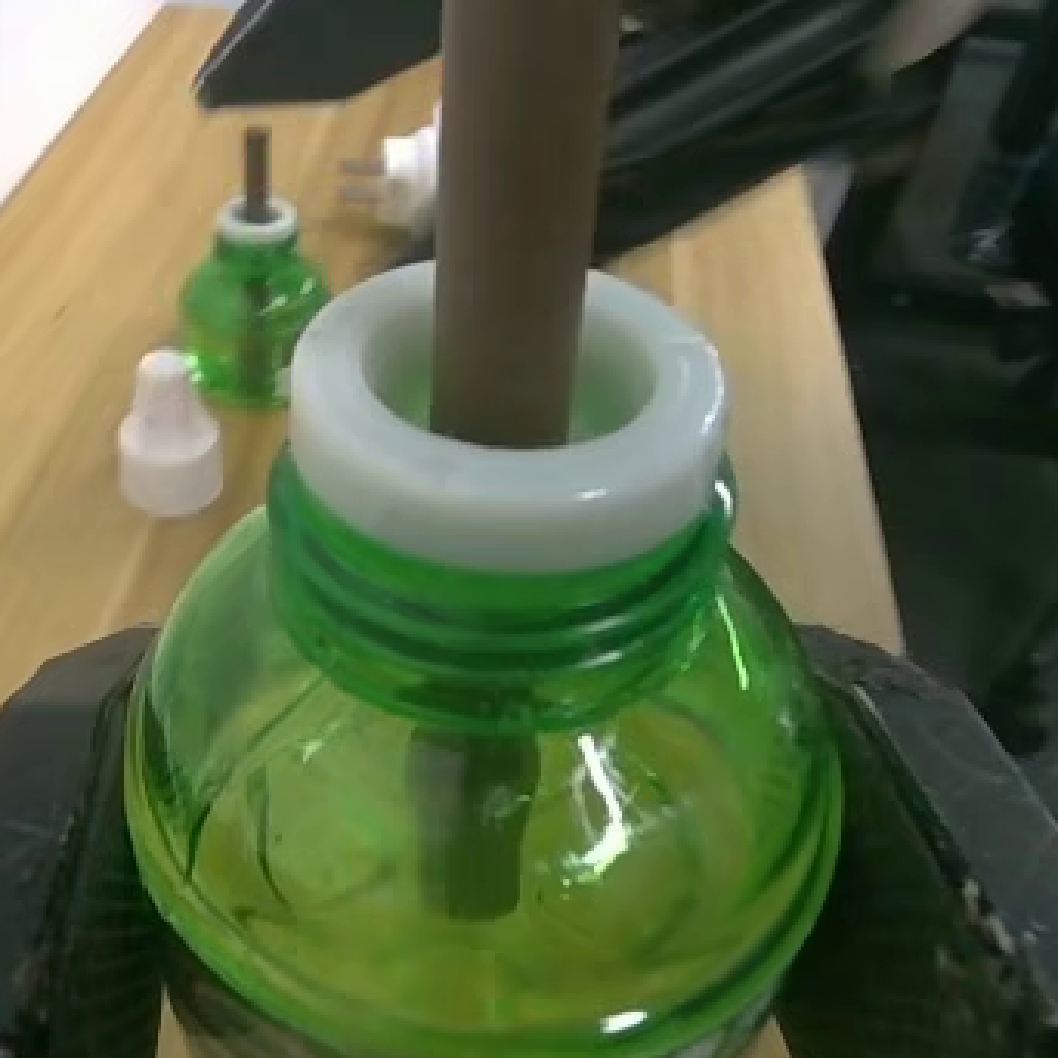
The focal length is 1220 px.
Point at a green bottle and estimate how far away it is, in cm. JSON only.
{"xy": [484, 821], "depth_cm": 6.5}
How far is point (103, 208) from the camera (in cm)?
41.9
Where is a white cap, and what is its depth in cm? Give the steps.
Position in the image: (171, 431)
Edge pixels: (168, 348), (168, 518)
Span in pixels = 518 - 348 = 170 px
Real span: about 4.2 cm
Distance from the camera = focal length * real span / span in pixels = 1220 * 4.2 / 170 = 30.1 cm
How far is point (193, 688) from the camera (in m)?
0.072
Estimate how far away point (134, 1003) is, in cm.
7.2
